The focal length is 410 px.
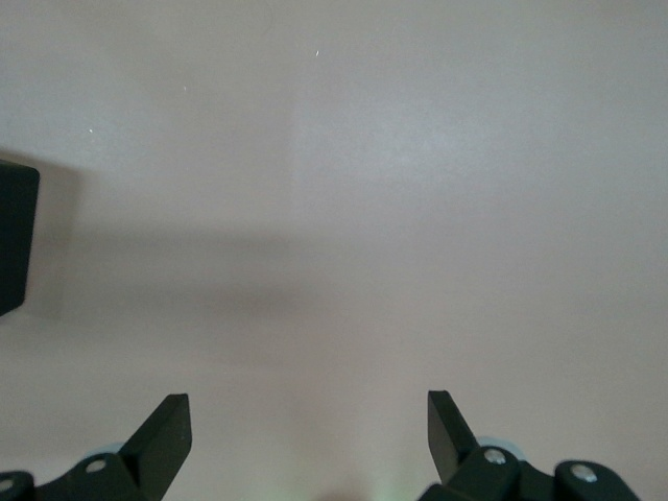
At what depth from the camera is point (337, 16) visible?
1.857ft

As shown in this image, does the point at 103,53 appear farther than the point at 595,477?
Yes

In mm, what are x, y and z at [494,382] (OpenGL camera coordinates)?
(257, -213, -656)

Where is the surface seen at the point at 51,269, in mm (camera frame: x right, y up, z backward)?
(-449, -28, -630)

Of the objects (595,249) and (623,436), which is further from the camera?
(623,436)

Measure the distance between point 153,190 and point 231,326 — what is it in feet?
0.79

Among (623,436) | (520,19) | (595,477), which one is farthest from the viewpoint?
(623,436)

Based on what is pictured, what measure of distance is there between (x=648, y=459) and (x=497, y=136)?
0.60 m

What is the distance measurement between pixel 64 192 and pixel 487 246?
65.3cm

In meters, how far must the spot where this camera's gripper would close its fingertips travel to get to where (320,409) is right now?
0.54

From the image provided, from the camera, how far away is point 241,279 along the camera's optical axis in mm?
631

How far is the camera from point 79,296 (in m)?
0.64

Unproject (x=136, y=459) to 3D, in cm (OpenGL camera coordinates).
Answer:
(-5.7, -5.9, -11.4)

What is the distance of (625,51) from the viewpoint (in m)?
0.57

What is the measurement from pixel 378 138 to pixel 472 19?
0.687ft

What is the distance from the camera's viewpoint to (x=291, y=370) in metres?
0.66

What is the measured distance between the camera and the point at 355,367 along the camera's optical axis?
0.65 m

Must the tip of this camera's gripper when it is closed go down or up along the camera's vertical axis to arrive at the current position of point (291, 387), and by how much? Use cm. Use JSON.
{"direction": "down", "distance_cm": 16.2}

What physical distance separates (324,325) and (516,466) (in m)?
0.55

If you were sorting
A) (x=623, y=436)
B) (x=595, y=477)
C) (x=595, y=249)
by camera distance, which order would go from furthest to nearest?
(x=623, y=436) → (x=595, y=249) → (x=595, y=477)

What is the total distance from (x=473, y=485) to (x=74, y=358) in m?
0.73

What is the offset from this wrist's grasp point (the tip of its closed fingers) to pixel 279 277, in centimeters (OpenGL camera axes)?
(-7.9, 2.1, -46.6)

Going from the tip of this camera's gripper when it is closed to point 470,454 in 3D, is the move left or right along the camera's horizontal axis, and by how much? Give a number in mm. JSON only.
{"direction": "right", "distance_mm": 48}

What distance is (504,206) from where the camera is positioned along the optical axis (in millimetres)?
608

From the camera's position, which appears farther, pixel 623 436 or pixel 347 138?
pixel 623 436

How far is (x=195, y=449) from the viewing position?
681mm

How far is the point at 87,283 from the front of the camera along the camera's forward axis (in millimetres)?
634
